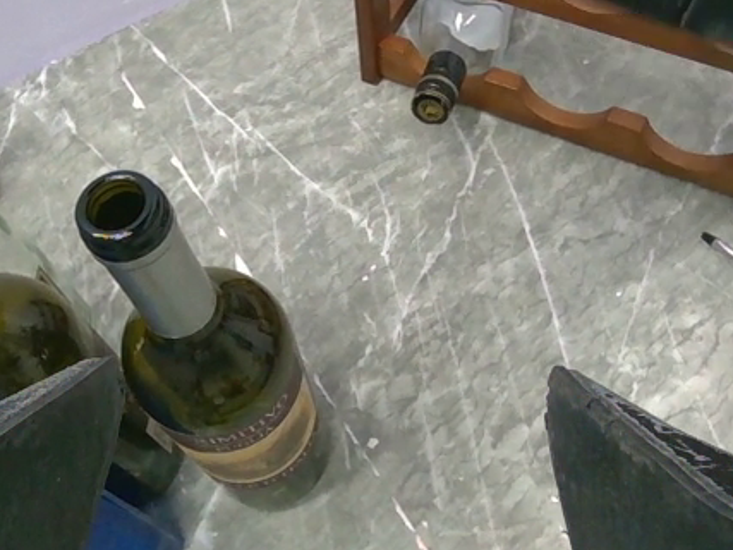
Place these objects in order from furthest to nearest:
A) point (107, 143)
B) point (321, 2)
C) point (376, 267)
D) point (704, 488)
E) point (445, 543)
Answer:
point (321, 2), point (107, 143), point (376, 267), point (445, 543), point (704, 488)

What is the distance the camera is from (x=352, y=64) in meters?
0.641

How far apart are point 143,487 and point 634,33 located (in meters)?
0.421

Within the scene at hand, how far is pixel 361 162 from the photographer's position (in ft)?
1.939

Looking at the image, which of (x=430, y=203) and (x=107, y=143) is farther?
(x=107, y=143)

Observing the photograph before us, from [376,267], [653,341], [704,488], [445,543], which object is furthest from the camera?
[376,267]

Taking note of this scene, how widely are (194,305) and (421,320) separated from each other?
27.4 centimetres

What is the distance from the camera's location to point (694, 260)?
53.3cm

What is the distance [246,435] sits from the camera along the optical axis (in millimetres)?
325

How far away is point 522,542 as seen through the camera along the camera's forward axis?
1.468 ft

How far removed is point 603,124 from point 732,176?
9.9 centimetres

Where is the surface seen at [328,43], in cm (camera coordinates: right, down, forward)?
(-3.3, -20.2, 65.4)

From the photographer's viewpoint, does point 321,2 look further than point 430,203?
Yes

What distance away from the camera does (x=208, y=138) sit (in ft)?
2.005

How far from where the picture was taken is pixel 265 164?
0.595 m

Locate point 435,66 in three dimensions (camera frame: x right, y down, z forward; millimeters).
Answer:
(48, -147, 528)

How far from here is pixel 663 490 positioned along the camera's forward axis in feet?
0.300

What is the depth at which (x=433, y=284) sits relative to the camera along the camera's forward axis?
0.535 meters

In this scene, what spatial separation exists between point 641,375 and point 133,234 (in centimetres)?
37.9

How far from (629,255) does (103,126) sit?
1.425ft

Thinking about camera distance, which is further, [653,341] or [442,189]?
[442,189]

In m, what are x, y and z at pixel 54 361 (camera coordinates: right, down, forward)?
(-0.136, 0.038, 0.319)

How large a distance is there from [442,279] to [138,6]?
1.260ft
